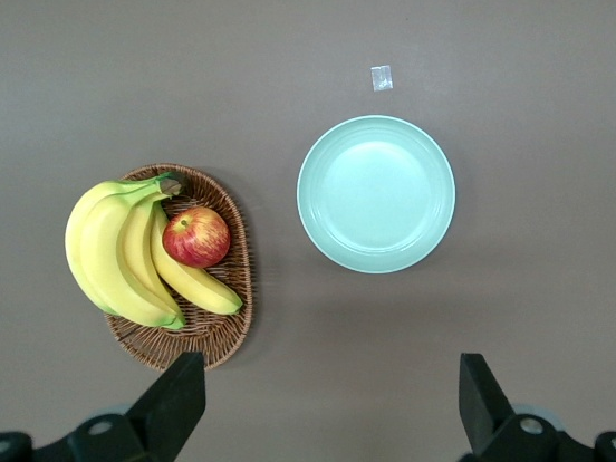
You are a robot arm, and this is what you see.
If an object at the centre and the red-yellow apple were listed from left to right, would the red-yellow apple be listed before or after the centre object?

before

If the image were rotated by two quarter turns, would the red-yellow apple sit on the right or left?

right

